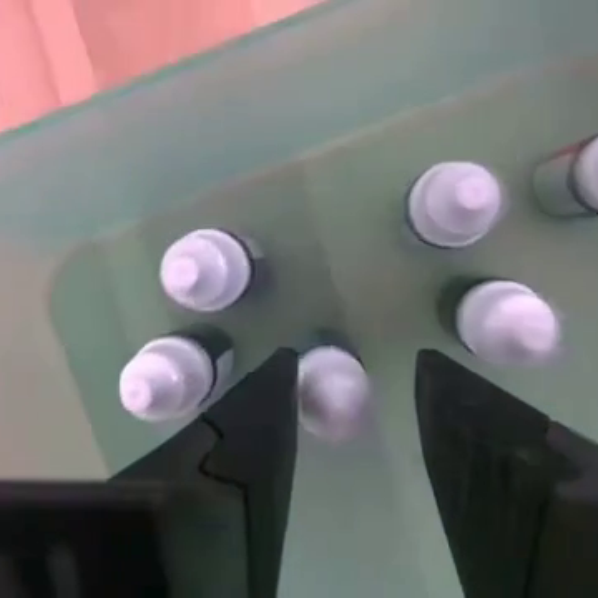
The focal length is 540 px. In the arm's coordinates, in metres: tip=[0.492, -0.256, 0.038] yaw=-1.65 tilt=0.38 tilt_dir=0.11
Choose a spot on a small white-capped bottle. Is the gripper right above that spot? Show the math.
Small white-capped bottle: pixel (331, 391)
Spot straight below the gripper: (353, 389)
Gap right in the picture ≈ -0.005 m
Gap up in the picture ≈ 0.000 m
Picture right, in the arm's axes = (cos(yaw), sin(yaw)) = (cos(-1.65), sin(-1.65)) = (-0.079, -0.997)
Picture up, in the arm's axes = (-sin(yaw), cos(yaw)) = (0.997, -0.079)
Move = gap right × picture right + gap up × picture up = -0.005 × (-0.079, -0.997) + 0.000 × (0.997, -0.079) = (0.000, 0.005) m
Goal = tip + move = (0.492, -0.256) + (0.000, 0.005) = (0.492, -0.251) m
Distance to move = √(0.000² + 0.005²) = 0.005 m
Lined up (within 0.02 m)? 0.005 < 0.02, so yes
